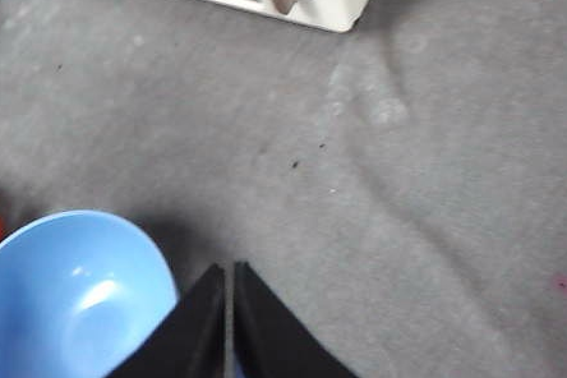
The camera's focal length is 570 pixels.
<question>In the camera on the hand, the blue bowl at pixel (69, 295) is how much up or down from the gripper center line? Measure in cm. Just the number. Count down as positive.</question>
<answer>14.7</answer>
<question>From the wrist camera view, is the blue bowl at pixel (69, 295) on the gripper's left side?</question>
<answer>yes</answer>
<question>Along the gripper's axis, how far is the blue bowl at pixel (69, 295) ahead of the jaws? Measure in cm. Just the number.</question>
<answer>19.9</answer>
